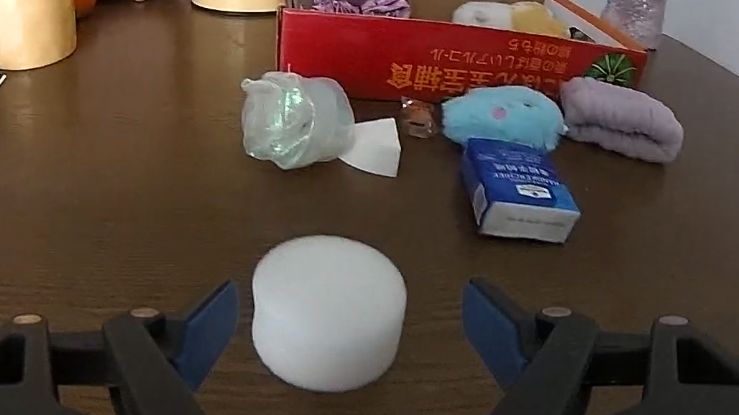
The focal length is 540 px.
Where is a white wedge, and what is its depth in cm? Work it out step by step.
Position in the image: (377, 149)
Opposite edges: (366, 172), (376, 119)
Apparent span = √((376 - 366)² + (172 - 119)²) = 54 px
Physical span ≈ 3.5 cm
Distance = focal length × physical span / apparent span = 540 × 3.5 / 54 = 35.0 cm
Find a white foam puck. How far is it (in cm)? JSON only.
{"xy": [328, 332], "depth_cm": 17.4}
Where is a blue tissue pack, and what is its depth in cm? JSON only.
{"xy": [521, 196], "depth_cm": 26.9}
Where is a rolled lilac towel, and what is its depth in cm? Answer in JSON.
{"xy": [622, 124], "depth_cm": 37.3}
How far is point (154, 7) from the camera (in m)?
0.605
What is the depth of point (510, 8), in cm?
56.2
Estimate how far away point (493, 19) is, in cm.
55.0
